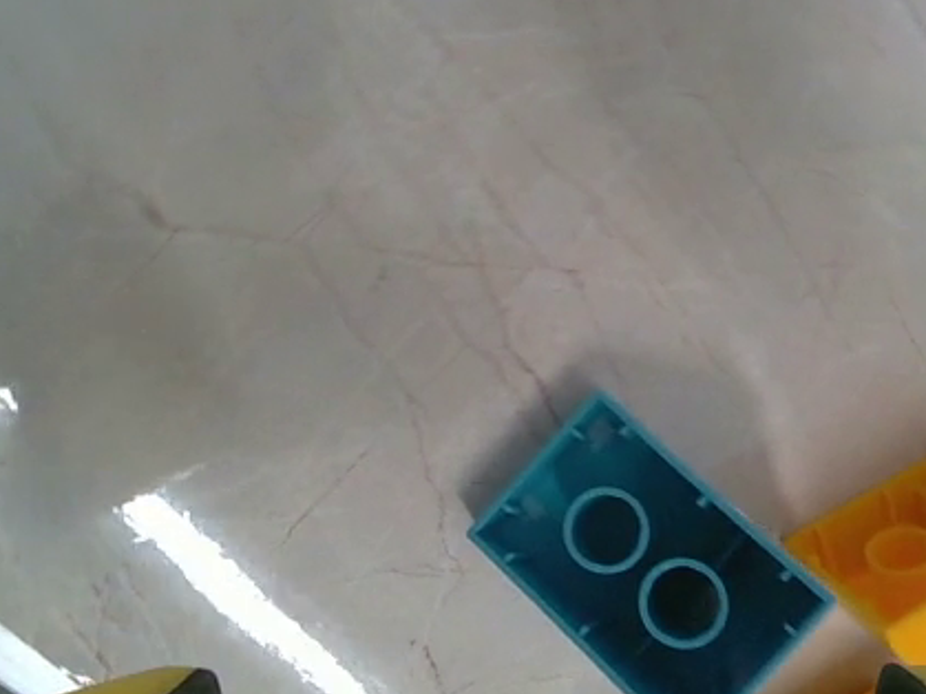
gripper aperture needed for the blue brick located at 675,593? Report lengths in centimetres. 3.0
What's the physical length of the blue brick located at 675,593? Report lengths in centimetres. 4.7
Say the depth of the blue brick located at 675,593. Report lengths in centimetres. 13.4
